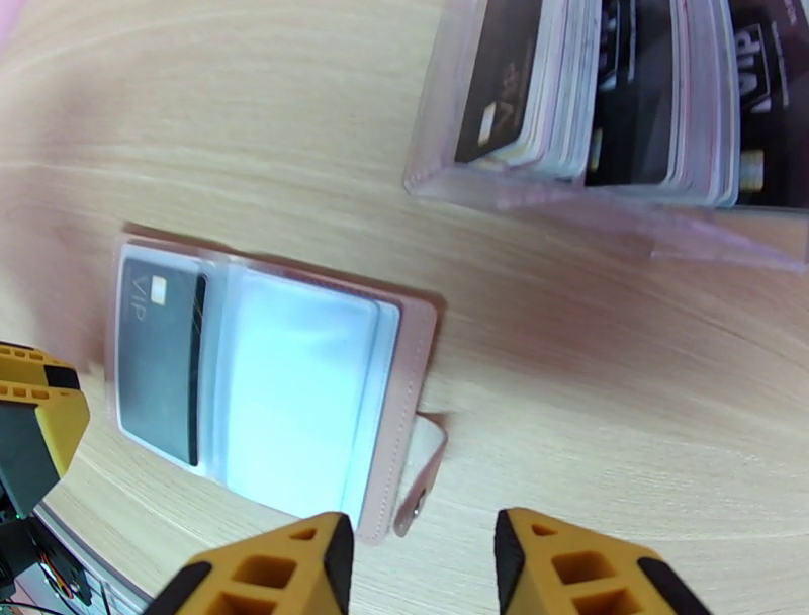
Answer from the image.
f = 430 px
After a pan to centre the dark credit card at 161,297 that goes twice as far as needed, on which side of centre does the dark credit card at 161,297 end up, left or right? right
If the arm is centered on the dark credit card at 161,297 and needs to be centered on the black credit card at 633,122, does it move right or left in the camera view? right
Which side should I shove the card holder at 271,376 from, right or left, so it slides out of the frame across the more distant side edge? left
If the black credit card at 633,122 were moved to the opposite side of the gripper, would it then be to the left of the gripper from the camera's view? yes
